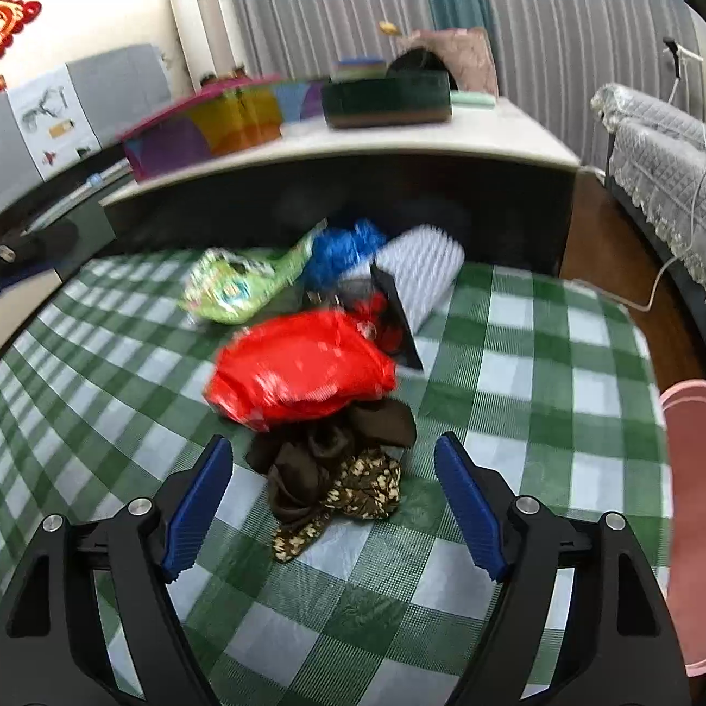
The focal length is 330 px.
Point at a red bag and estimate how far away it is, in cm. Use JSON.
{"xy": [303, 375], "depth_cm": 12.0}
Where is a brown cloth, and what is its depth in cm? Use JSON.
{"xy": [333, 473], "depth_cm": 12.3}
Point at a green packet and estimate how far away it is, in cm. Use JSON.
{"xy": [246, 285], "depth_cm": 25.0}
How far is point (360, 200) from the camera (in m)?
0.248
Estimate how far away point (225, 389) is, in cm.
12.3
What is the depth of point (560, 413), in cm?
14.7
